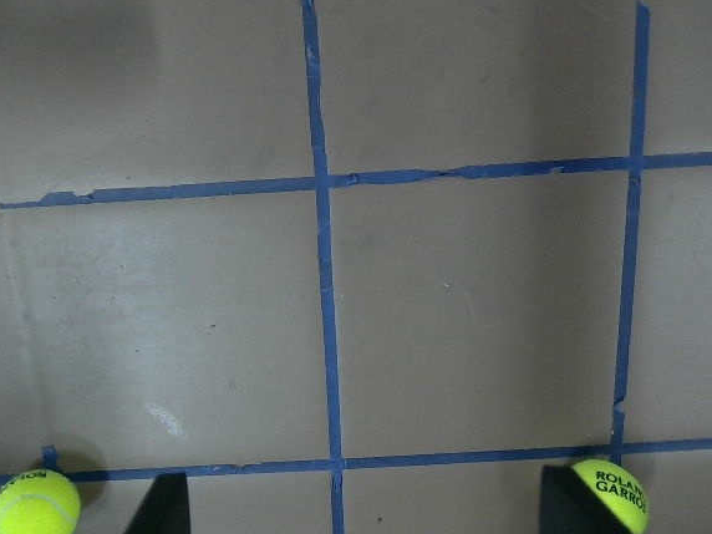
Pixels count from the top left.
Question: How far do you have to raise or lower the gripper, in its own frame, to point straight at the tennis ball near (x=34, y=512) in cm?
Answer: Down 14.9 cm

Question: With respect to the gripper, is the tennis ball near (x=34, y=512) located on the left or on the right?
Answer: Left

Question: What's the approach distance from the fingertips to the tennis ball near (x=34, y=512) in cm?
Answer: Roughly 26.9 cm

